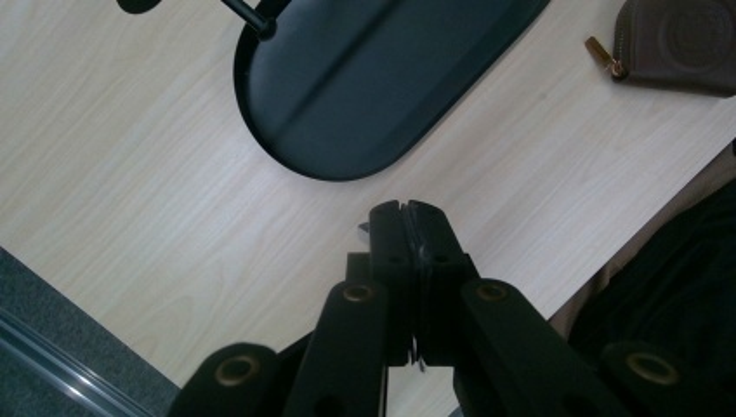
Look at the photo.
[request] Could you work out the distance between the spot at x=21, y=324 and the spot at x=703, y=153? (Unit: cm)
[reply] 147.0 centimetres
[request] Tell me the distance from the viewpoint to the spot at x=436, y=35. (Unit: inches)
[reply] 12.0 inches
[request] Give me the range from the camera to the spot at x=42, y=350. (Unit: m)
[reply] 1.040 metres
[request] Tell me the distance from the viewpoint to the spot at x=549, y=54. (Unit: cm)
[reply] 31.2 centimetres
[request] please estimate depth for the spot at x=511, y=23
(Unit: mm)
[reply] 305 millimetres
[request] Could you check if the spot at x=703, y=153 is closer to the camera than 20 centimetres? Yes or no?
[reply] no
